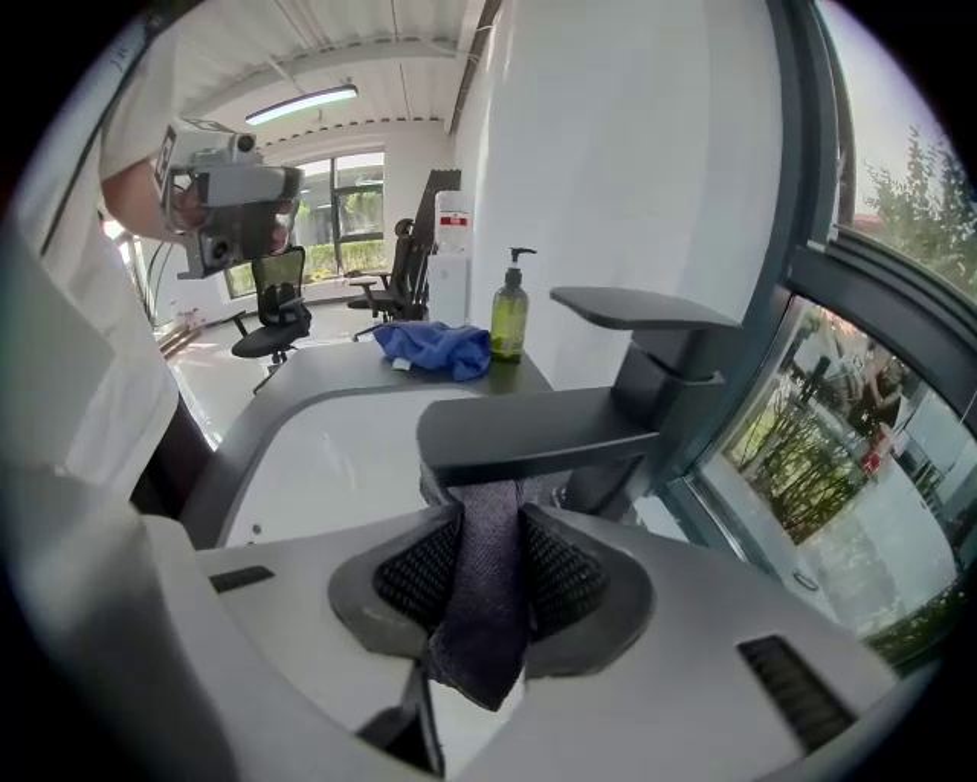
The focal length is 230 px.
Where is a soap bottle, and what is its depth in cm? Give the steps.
Pixel: (510, 306)
Endpoints: (503, 361), (518, 247)
Apparent size = √((518 - 503)² + (361 - 247)²) = 115 px
True size ≈ 18.6 cm
Depth = focal length × true size / apparent size = 230 × 18.6 / 115 = 37.2 cm
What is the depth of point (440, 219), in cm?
136.5
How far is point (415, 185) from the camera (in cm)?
256.5
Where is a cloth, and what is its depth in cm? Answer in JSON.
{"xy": [432, 345], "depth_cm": 35.1}
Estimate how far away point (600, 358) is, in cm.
36.3
